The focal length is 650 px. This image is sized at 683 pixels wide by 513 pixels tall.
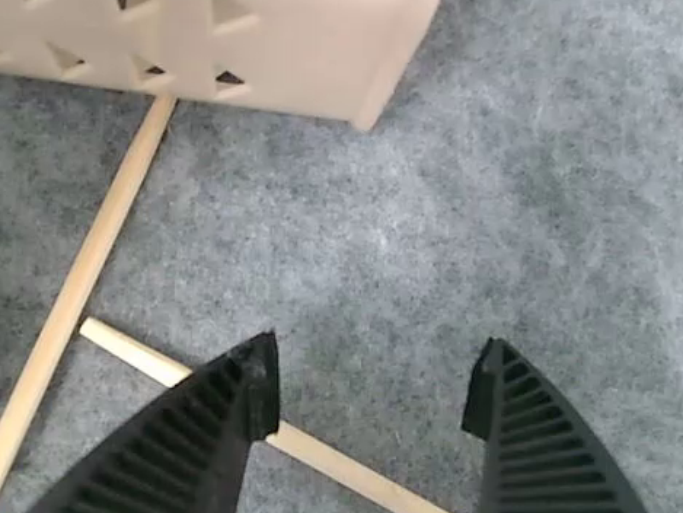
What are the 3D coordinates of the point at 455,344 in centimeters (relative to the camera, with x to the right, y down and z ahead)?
(2.7, 2.1, 15.5)

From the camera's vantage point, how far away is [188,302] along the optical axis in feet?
0.486

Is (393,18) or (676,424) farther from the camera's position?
(676,424)

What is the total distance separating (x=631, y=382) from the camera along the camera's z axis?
0.159m

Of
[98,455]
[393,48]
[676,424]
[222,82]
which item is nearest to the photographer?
[98,455]

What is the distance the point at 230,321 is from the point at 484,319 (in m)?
0.060

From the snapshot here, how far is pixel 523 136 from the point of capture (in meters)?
0.165

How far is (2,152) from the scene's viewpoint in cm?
14.7

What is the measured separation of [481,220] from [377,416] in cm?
5.3

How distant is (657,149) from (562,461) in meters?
0.106

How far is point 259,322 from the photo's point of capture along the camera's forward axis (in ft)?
0.492

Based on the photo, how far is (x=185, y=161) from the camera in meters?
0.153

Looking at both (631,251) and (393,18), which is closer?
(393,18)

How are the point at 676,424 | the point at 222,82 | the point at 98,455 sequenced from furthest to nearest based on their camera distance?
the point at 676,424 → the point at 222,82 → the point at 98,455

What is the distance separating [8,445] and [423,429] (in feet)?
0.290

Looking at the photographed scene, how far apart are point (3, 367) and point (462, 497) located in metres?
0.105

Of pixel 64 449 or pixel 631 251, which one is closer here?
pixel 64 449

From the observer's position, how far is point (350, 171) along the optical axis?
15.8cm

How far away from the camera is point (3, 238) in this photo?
0.144m

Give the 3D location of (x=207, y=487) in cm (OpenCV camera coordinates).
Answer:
(-1.8, 3.1, 8.9)

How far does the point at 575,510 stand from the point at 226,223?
96 mm

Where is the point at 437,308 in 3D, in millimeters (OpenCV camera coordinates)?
(23, 12, 156)

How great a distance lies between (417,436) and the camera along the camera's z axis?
15.1 cm
